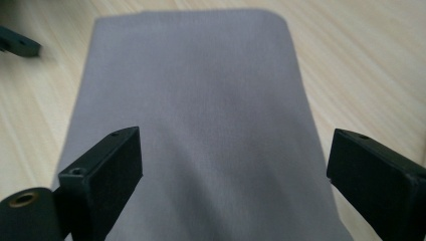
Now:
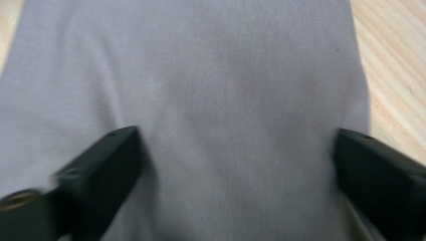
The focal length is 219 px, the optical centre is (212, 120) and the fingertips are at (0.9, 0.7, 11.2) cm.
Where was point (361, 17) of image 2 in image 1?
[304, 57]
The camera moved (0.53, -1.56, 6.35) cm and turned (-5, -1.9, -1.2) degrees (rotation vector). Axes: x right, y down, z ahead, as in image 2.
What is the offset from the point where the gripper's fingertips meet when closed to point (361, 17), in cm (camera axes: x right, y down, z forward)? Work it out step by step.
Match in image 1: (304, 57)
Lens distortion: small
With the camera's turn undone = (304, 57) rotated by (5, 1.9, 1.2) degrees = (317, 37)
Shift in x = 317 - 361 = -44 px
Pixels from centre = 317 - 212 = 105 px
Depth = (focal length · move right - pixels from centre · move ahead) / shift = (219 · 0.53 - 105 · 6.35) / (-44) = (116.07 - 666.75) / (-44) = -550.68 / (-44) = 12.5 cm
Right of the camera = (x - centre x) · depth / focal length = (361 - 212) · 12.5 / 219 = 8.5 cm
Down from the camera = (y - centre y) · depth / focal length = (17 - 120) · 12.5 / 219 = -5.9 cm
Offset = (right, down, depth) - fingertips = (8.5, -5.9, 12.5) - (0.9, 0.7, 11.2) = (7.6, -6.6, 1.3) cm
Between the fingers? no
